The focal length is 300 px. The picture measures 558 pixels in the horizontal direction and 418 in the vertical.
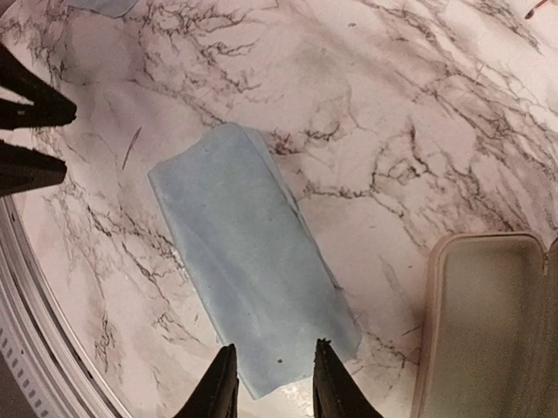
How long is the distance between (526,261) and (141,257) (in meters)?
0.222

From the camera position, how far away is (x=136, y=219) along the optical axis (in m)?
0.169

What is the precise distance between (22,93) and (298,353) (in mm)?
183

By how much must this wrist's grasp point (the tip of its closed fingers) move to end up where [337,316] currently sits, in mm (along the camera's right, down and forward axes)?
(32, 3, 49)

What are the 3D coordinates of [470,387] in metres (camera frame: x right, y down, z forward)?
(0.110, 0.101, 0.121)

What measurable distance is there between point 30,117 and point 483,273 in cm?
24.1

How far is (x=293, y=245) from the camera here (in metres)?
0.151

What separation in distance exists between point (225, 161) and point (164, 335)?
10.7 centimetres

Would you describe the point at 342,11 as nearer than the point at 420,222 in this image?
No

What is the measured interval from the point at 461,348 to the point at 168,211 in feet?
0.588

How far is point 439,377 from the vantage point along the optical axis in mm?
126

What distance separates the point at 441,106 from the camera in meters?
0.145

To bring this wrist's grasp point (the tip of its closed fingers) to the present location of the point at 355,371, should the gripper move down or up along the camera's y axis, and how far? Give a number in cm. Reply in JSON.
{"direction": "down", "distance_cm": 3.4}

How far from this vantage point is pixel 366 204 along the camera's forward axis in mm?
147

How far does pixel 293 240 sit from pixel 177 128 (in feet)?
0.312

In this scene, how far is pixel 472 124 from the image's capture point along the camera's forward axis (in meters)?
0.140

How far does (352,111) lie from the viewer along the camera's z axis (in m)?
0.153

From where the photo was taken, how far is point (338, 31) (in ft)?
0.526

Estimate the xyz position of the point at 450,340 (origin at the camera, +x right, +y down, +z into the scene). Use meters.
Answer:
(0.093, 0.070, 0.127)

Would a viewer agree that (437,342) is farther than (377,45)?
No

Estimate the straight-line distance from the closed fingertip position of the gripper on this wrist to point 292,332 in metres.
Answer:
0.054

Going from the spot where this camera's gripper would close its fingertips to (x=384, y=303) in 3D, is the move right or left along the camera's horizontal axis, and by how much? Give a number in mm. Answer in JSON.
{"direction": "right", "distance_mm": 55}

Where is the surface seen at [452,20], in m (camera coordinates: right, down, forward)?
(0.121, -0.124, 0.148)

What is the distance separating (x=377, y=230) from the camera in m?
0.144

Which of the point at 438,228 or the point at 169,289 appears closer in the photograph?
the point at 438,228
